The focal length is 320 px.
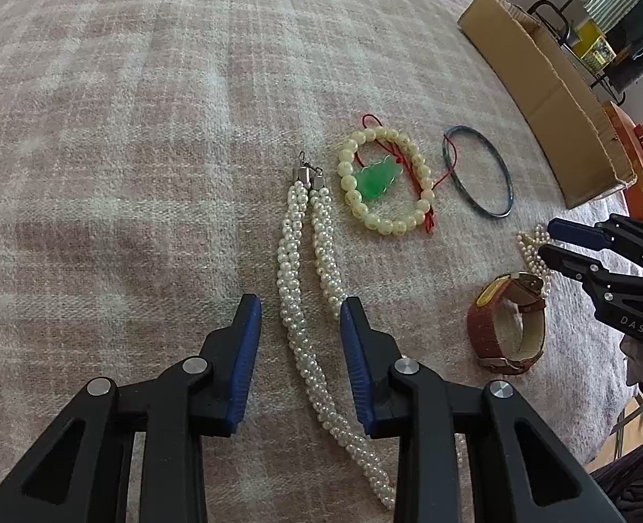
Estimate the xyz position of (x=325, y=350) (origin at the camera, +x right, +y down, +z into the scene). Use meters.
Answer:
(0.002, 0.037, 0.130)

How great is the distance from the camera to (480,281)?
0.556 ft

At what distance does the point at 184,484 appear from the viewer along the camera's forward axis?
0.149 ft

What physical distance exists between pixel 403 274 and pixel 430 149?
0.09 meters

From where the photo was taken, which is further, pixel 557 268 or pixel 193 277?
pixel 557 268

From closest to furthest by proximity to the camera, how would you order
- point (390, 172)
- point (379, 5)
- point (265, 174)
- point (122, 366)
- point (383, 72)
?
point (122, 366)
point (265, 174)
point (390, 172)
point (383, 72)
point (379, 5)

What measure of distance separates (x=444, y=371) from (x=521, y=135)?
0.23 meters

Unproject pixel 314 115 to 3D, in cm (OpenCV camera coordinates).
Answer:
(-0.3, -7.6, 15.7)

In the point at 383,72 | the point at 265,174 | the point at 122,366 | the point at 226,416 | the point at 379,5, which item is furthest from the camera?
the point at 379,5

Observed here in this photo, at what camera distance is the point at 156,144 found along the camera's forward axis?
0.12 meters

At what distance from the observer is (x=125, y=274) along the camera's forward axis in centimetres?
10.6

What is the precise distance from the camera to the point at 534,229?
209 mm

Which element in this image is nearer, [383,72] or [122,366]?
[122,366]

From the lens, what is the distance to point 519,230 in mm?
199

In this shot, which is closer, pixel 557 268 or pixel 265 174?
pixel 265 174

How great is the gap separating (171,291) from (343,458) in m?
0.10

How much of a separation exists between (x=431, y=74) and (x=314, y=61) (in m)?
0.11

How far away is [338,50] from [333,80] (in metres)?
0.04

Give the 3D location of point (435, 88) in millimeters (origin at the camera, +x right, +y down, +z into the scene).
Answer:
(90, -128, 209)

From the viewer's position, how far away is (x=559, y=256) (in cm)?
18.8

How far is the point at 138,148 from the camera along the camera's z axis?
0.387ft

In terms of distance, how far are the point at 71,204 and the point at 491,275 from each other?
8.65 inches

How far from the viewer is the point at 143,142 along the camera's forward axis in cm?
12.0
